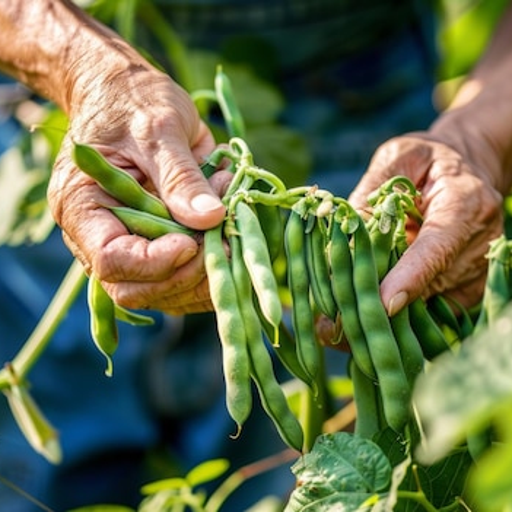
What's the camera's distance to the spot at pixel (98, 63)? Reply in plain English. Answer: 1172 millimeters, roughly.
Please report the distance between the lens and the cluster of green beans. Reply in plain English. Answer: It's about 1028 millimeters away.
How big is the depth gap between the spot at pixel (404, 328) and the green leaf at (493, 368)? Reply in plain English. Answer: The spot at pixel (404, 328) sits 282 millimeters further back.
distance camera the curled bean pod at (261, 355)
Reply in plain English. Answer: 1021 millimeters from the camera.
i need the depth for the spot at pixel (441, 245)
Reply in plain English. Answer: Maybe 1103 millimeters.
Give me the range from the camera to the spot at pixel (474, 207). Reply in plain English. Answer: 1163 millimeters.
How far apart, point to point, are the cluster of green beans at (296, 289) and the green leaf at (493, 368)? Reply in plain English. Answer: Around 271 millimeters.
